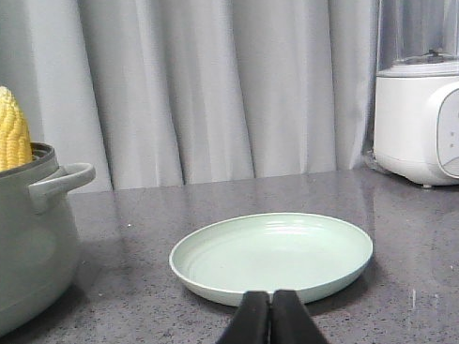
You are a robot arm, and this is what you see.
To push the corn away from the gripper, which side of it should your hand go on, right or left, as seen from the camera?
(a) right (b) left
a
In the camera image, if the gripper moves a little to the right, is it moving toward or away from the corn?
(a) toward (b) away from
b
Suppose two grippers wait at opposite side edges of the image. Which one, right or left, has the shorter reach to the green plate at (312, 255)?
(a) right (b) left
a
